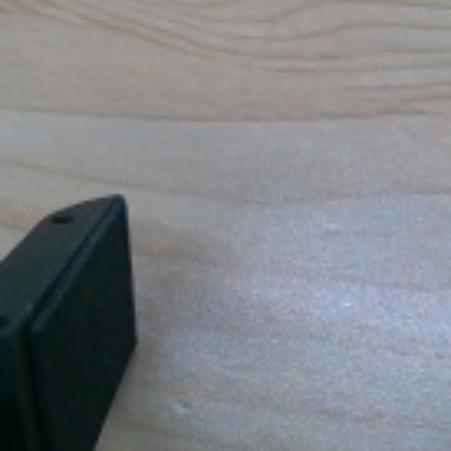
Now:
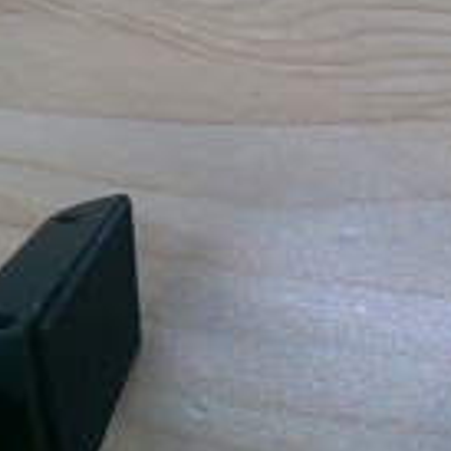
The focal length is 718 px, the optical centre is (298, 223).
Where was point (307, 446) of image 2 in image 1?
[293, 440]
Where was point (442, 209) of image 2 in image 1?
[427, 202]
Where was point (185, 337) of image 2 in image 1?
[171, 333]
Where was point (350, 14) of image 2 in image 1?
[335, 10]
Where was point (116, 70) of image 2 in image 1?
[101, 68]
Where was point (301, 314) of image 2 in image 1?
[286, 309]
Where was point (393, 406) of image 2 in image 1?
[378, 400]
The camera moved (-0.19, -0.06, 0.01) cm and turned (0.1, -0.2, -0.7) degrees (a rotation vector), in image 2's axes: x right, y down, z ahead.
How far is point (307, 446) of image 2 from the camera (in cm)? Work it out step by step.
Same point in image 1: (293, 440)
Lens distortion: small
Without the rotation = (293, 440) rotated by (-0.1, 0.2, 0.7) degrees = (293, 441)
Shift in x = 293 - 307 = -14 px
Pixels from centre = 293 - 298 = -5 px
Depth = (focal length * move right - pixels from centre * move ahead) / shift = (718 * (-0.19) - (-5) * 0.01) / (-14) = (-136.42 - (-0.05)) / (-14) = -136.37 / (-14) = 9.7 cm
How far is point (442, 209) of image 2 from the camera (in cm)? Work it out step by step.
Same point in image 1: (427, 202)
Lens distortion: small
Without the rotation = (427, 202) rotated by (-0.1, 0.2, 0.7) degrees = (430, 205)
Shift in x = 430 - 442 = -12 px
Pixels from centre = 430 - 298 = 132 px
Depth = (focal length * move right - pixels from centre * move ahead) / shift = (718 * (-0.19) - 132 * 0.01) / (-12) = (-136.42 - 1.32) / (-12) = -137.74 / (-12) = 11.5 cm
